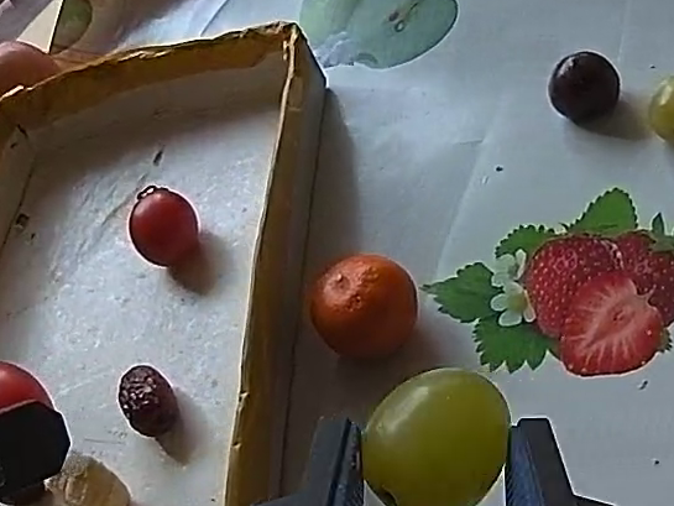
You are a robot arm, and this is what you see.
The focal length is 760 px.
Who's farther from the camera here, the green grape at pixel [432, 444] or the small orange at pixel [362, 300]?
small orange
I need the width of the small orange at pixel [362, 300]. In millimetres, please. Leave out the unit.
36
